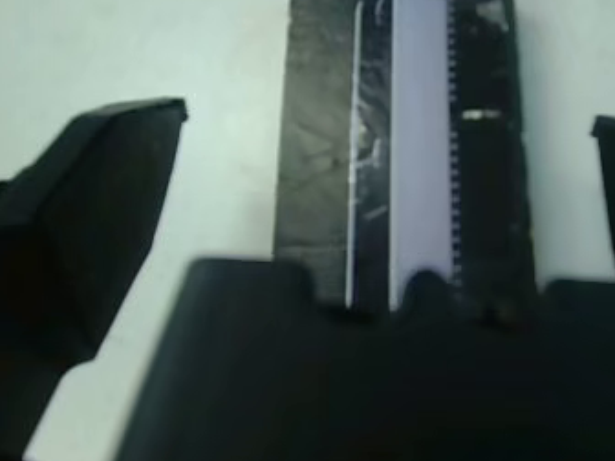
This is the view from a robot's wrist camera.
How far away does pixel (462, 262) sit from the point where this was shot in cm? Round it. Answer in JSON. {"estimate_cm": 11}
Determine whether pixel (429, 139) or pixel (26, 42) is closer to the camera. Answer in JSON. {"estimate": "pixel (429, 139)"}
Pixel (32, 21) vs pixel (612, 37): is the first one farther from the camera? Answer in JSON. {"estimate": true}
At what distance from the camera does pixel (575, 39) appear in cm? Round it. Answer in JSON. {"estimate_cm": 13}
distance from camera to pixel (55, 108) in cm? Round it. Answer in JSON. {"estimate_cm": 16}
